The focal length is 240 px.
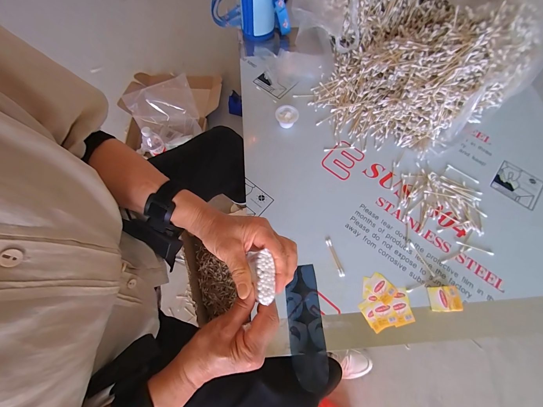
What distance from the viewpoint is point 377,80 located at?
56.5 centimetres

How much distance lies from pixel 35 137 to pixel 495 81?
67.5 cm

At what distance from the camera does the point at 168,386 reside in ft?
0.809

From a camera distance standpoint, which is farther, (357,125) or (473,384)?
(473,384)

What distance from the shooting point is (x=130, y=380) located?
266 millimetres

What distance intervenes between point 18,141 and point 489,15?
2.336 feet

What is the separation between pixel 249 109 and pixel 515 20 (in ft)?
1.709

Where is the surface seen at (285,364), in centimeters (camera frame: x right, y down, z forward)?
(2.3, 26.5, 40.4)

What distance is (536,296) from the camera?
457 millimetres

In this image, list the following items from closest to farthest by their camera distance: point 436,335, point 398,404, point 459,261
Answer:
point 436,335 < point 459,261 < point 398,404

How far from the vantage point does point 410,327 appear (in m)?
0.434

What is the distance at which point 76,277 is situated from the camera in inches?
7.73

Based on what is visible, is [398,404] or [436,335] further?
[398,404]

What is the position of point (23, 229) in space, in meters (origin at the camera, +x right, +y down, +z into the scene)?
(-0.169, 0.018, 0.167)

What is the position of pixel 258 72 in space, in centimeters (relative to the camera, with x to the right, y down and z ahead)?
(-3.3, -35.0, 65.5)

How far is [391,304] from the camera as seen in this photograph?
1.463 ft

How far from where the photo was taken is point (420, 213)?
0.512 metres

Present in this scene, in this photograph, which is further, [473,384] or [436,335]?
[473,384]

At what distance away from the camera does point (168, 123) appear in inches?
41.78

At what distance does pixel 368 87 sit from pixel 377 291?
0.466 meters

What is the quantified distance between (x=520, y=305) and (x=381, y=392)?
1.726 ft

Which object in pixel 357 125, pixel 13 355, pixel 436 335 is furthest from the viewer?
pixel 357 125

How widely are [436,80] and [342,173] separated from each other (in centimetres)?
25.3
